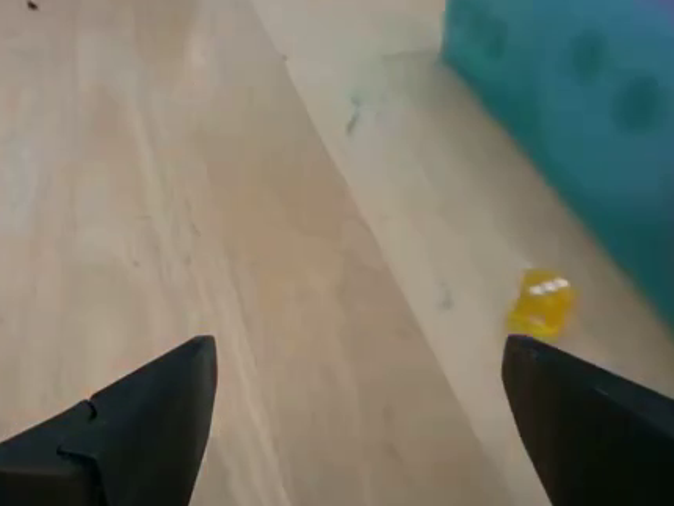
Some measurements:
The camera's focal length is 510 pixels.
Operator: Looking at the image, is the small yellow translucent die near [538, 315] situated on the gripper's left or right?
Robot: right
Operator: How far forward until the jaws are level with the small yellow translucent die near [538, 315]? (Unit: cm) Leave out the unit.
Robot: 3.4
